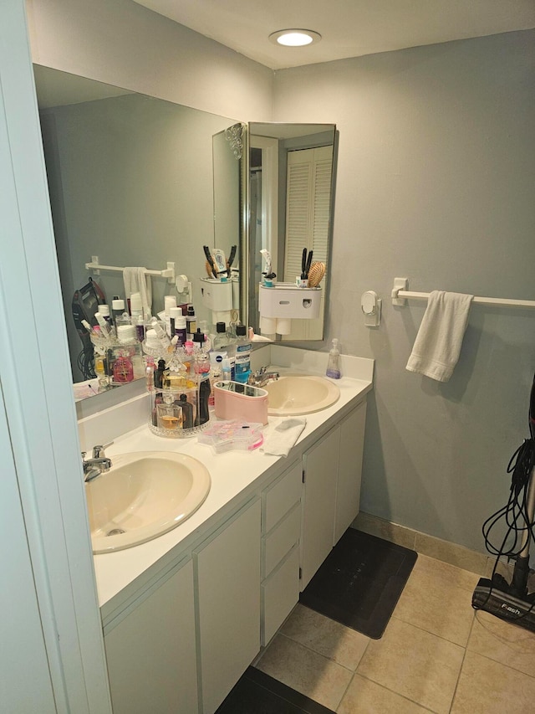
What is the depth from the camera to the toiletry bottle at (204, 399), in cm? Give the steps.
Opposite edges: (204, 379), (204, 423)
Actual span parallel to the image plane ≈ 15.2 cm
Span in the image = 423 − 379 = 44 px
Focal length ≈ 460 px
Depth = focal length × actual span / span in the image = 460 × 15.2 / 44 = 158.9 cm
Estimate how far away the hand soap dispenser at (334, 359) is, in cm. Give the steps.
Opposite edges: (333, 338), (333, 379)
Actual span parallel to the image plane ≈ 19.2 cm
Span in the image = 379 − 338 = 41 px
Depth = focal length × actual span / span in the image = 460 × 19.2 / 41 = 215.4 cm
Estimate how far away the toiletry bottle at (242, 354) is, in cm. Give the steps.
Opposite edges: (243, 325), (242, 383)
Actual span parallel to the image plane ≈ 23.3 cm
Span in the image = √((243 − 242)² + (383 − 325)²) = 58 px
Depth = focal length × actual span / span in the image = 460 × 23.3 / 58 = 184.8 cm
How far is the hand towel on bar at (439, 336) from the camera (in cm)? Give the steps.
Opposite edges: (457, 293), (429, 378)
Actual span parallel to the image plane ≈ 36.0 cm
Span in the image = √((457 − 429)² + (378 − 293)²) = 89 px
Depth = focal length × actual span / span in the image = 460 × 36.0 / 89 = 186.1 cm
